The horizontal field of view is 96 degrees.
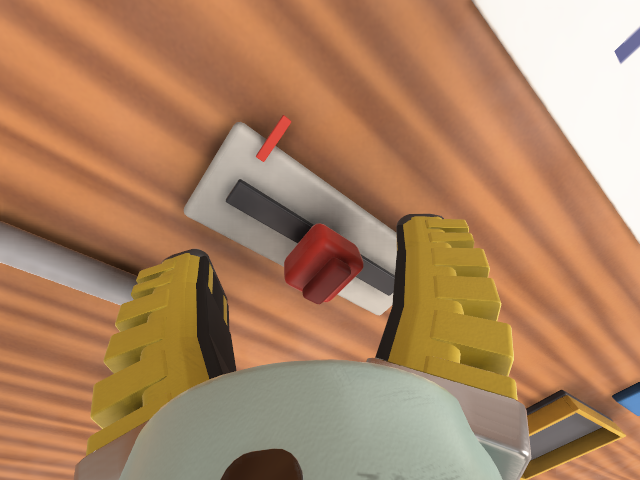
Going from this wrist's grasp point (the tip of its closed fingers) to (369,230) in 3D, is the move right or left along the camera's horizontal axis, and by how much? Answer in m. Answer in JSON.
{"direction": "right", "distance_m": 0.030}

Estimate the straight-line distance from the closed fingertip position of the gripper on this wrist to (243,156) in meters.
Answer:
0.055

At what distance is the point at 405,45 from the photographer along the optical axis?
4.37 inches

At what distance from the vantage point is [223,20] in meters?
0.101

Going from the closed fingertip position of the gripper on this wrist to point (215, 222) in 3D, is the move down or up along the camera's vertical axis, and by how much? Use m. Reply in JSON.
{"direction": "up", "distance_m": 0.022}

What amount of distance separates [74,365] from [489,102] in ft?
0.916

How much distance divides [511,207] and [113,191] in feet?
0.653

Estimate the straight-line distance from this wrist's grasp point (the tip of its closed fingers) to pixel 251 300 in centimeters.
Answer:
7.0

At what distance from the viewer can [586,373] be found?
10.69 inches

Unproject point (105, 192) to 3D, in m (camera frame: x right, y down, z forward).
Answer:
(-0.096, -0.021, 0.129)

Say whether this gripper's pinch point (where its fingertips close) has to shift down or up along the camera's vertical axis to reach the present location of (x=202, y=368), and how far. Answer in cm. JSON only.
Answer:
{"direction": "down", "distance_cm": 1.7}

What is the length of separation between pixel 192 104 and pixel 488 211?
154 millimetres

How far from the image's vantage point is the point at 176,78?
0.108m

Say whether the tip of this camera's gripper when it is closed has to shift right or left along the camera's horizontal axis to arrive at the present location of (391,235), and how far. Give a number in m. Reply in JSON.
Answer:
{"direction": "right", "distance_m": 0.042}

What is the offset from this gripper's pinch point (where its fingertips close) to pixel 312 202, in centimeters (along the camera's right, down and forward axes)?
(0.2, -3.1, 1.6)

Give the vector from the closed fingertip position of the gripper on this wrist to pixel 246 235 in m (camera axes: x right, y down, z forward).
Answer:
(-0.030, -0.016, 0.022)

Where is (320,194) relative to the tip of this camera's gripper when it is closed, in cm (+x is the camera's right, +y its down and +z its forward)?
(0.6, -3.5, 1.5)

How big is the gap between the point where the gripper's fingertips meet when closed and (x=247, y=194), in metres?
0.043

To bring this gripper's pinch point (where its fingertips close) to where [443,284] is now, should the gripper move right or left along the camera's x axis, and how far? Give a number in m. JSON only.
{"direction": "right", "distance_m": 0.038}

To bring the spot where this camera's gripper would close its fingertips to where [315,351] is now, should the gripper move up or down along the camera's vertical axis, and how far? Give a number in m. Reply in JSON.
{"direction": "down", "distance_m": 0.066}
